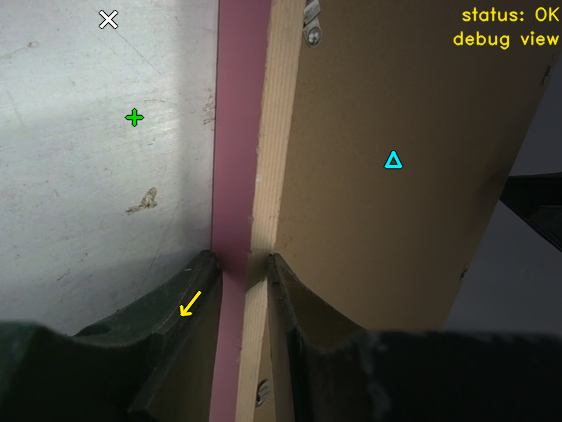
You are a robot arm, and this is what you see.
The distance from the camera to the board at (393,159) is 0.21 metres.
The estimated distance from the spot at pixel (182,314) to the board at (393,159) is 0.16 metres.
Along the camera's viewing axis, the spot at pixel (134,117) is 0.10 metres out.
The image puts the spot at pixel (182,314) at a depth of 0.08 metres.
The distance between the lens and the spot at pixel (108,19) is 0.09 metres.
